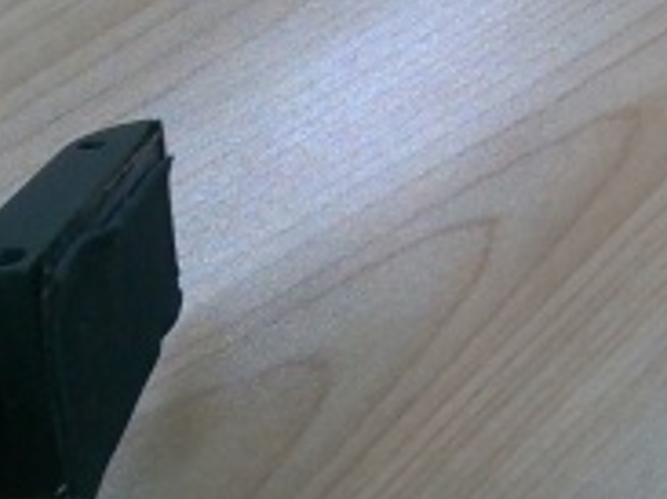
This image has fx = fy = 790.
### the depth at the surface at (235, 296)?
Roughly 5.3 inches.

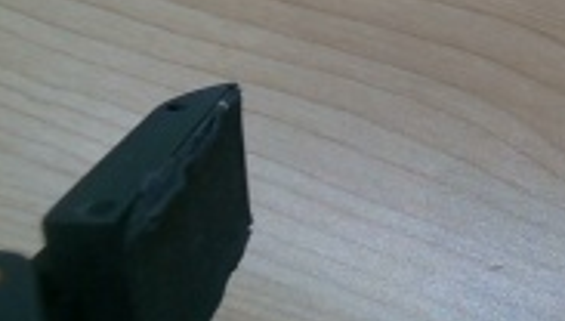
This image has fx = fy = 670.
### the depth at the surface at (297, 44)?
Roughly 7.0 inches.

